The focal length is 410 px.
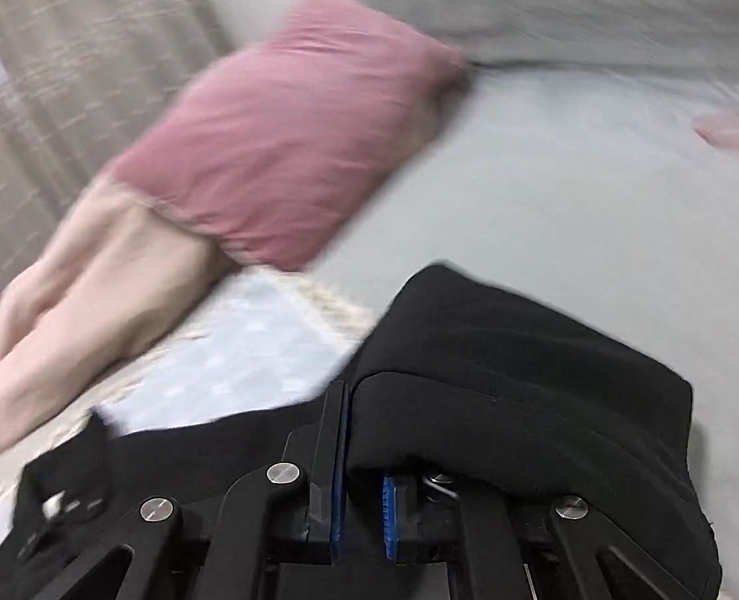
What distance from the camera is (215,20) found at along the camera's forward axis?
1.835 metres

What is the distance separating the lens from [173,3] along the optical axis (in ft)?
5.436

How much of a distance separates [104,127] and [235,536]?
2361 mm

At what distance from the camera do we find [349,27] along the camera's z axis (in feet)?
2.270

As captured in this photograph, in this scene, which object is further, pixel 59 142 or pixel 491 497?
pixel 59 142

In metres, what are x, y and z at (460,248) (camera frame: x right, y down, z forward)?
(0.102, -0.057, 0.454)

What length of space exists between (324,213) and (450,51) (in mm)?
567

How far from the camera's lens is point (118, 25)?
1.535 meters

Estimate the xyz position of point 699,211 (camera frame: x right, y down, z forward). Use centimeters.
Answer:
(35.0, -8.9, 32.7)

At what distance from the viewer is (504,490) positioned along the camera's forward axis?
0.077 metres

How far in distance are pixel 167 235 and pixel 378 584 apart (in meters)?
0.641

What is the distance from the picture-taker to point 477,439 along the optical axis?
85mm

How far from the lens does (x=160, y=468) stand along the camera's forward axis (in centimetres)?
34.9

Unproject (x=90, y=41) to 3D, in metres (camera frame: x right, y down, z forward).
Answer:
(-1.471, -1.348, 1.490)

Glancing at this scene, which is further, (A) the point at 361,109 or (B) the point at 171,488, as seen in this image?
(A) the point at 361,109

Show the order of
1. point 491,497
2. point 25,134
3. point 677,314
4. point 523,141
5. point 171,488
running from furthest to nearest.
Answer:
1. point 25,134
2. point 523,141
3. point 171,488
4. point 677,314
5. point 491,497

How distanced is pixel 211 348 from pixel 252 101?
397mm

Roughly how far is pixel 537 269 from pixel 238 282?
17.61 inches

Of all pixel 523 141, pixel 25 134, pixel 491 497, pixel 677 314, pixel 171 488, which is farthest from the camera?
pixel 25 134

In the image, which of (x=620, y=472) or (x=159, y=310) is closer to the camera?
(x=620, y=472)

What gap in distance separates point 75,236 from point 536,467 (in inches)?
35.21

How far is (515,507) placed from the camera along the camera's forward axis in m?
0.076

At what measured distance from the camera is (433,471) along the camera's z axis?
8.5 centimetres
